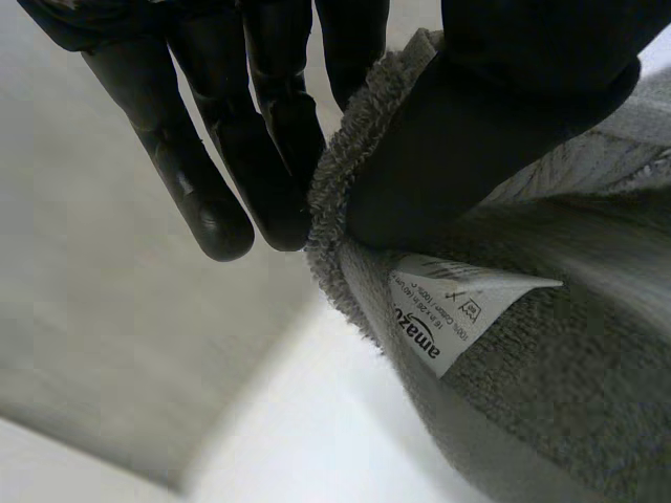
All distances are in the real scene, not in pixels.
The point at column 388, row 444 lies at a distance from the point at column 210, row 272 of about 351 millimeters.
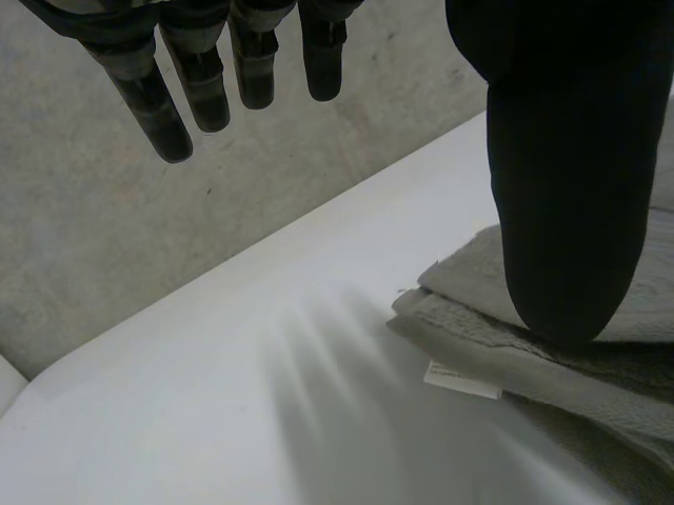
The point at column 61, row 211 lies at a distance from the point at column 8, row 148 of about 94 millimeters.
